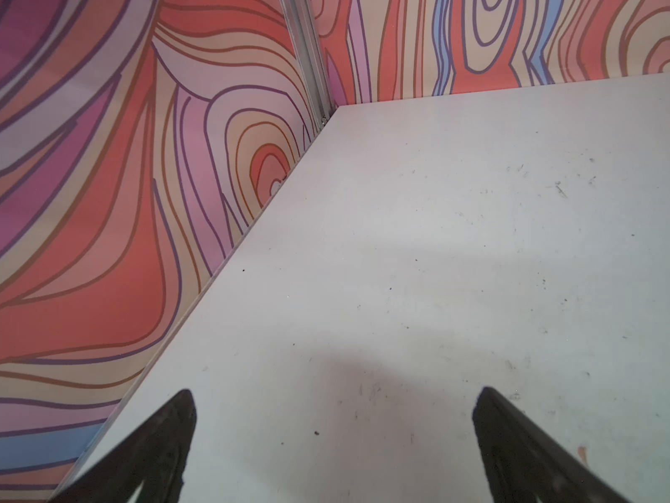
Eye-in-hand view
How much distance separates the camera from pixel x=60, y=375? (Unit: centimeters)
25 cm

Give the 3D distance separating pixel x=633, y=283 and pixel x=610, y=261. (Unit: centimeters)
2 cm

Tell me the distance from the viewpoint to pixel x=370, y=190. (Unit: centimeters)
33 cm

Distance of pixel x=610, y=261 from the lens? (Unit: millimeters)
204 mm

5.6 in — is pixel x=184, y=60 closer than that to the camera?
No

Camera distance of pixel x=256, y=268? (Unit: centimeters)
29 cm

